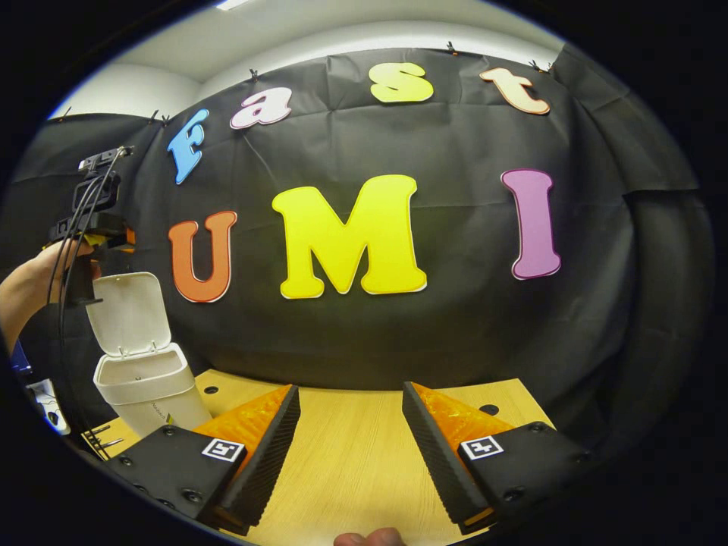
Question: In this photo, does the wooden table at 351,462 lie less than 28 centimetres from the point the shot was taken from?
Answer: No

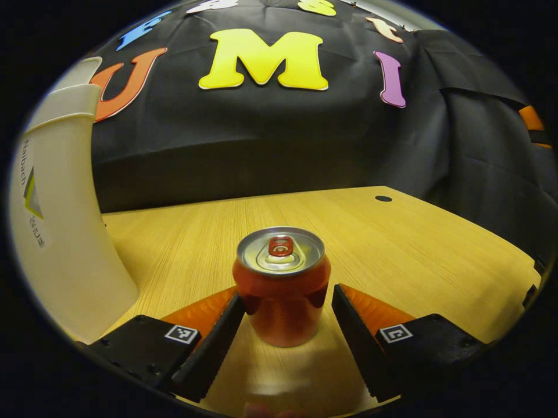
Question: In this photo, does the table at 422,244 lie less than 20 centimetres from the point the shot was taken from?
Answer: No

